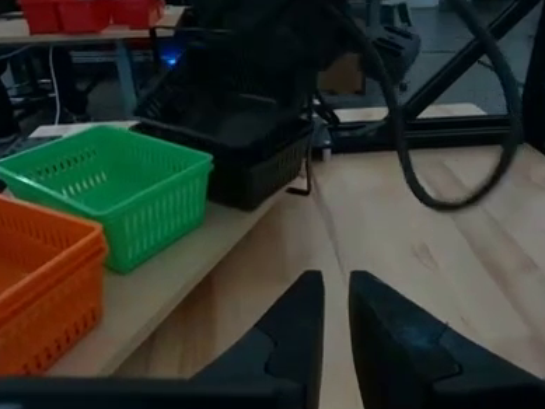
**Question:** A card covers exactly one half of the image, right or left. Which half must it be if the green basket seen at x=109, y=175 is showing? Answer in JSON.
**Answer:** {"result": "right"}

**Question:** Which direction, left or right, would a camera pan that heads toward the green basket seen at x=109, y=175? Answer in JSON.
**Answer:** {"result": "left"}

